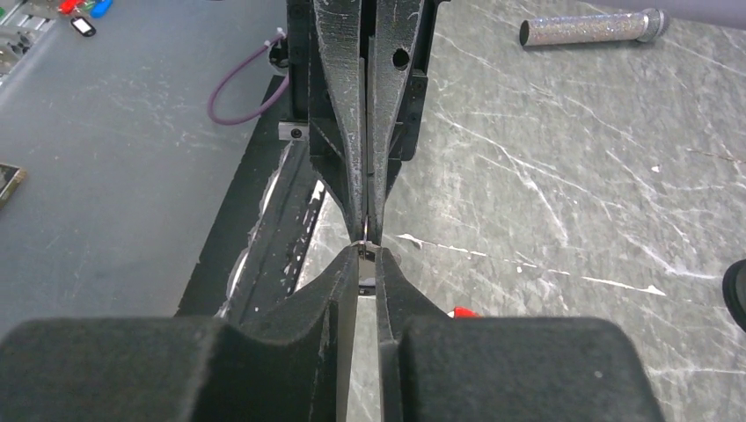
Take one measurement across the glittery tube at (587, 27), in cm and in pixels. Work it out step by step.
Actual size ≈ 23.1 cm
Opposite edges: (520, 30), (668, 25)
Size in the image = √((668 - 520)² + (30 - 25)²) = 148 px
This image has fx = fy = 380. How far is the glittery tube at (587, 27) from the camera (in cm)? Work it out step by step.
Depth = focal length · actual size / size in the image = 380 · 23.1 / 148 = 59.3 cm
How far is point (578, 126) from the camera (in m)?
0.554
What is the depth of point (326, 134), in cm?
19.2
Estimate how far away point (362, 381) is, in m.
0.405
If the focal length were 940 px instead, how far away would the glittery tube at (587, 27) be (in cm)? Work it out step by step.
Depth = focal length · actual size / size in the image = 940 · 23.1 / 148 = 146.7 cm
